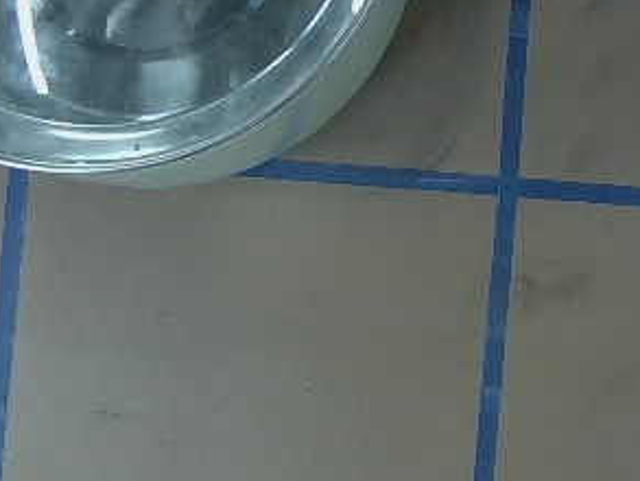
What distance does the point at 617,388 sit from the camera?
0.50 metres

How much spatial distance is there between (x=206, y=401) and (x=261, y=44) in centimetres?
19.6

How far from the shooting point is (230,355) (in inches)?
20.27

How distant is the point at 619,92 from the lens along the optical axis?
489mm

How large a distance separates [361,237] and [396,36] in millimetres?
102

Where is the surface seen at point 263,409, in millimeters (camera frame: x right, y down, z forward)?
(-27, 84, 515)

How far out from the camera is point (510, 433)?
19.88 inches

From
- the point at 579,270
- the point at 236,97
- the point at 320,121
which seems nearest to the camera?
the point at 236,97

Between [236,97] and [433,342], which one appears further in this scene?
[433,342]

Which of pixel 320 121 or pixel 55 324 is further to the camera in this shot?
pixel 55 324

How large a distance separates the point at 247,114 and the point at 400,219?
143 millimetres

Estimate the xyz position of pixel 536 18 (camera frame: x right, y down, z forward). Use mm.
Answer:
(107, -111, 490)

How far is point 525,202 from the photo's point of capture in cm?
49.7

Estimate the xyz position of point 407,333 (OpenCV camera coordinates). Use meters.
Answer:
(0.044, 0.046, 0.506)

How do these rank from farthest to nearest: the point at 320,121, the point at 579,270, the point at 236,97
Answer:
the point at 579,270 → the point at 320,121 → the point at 236,97

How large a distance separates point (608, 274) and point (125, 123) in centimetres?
24.7

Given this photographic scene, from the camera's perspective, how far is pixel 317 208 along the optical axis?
0.51m

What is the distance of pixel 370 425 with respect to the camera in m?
0.51

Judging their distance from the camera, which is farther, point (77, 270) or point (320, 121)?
point (77, 270)

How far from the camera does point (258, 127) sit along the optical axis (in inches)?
15.60

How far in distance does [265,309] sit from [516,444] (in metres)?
0.14

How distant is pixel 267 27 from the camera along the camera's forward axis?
0.41 metres

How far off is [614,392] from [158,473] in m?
0.23
